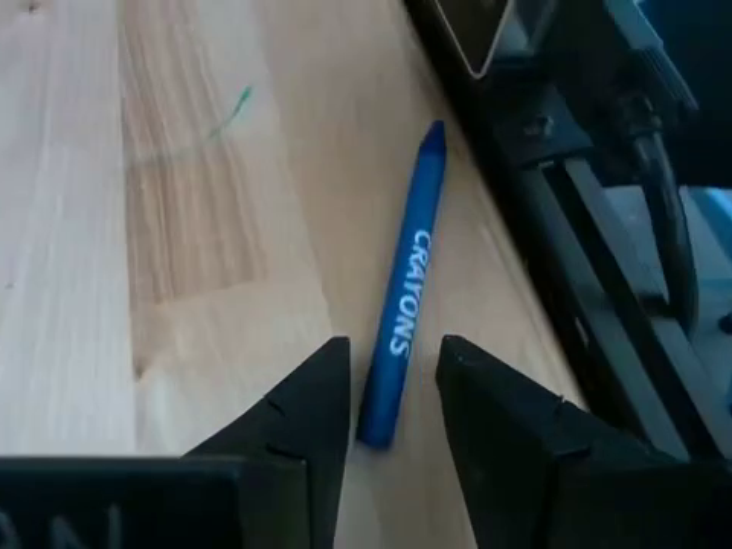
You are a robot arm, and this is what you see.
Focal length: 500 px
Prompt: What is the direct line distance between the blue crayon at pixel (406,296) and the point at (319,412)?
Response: 48 millimetres

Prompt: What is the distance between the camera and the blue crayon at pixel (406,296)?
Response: 115 millimetres

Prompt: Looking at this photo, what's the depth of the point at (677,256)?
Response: 114 millimetres

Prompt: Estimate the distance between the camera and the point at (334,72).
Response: 151 millimetres

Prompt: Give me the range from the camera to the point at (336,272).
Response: 123 millimetres

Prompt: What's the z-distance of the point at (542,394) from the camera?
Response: 77 millimetres

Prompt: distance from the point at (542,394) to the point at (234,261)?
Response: 80 millimetres

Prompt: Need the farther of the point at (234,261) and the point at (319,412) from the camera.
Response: The point at (234,261)

